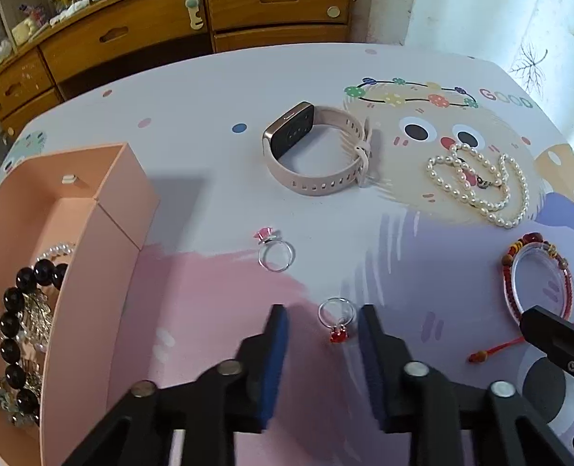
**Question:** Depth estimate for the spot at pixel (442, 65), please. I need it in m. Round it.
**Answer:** About 0.25 m.

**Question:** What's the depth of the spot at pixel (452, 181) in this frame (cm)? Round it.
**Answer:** I'd estimate 16 cm.

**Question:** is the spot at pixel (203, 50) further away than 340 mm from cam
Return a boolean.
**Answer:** true

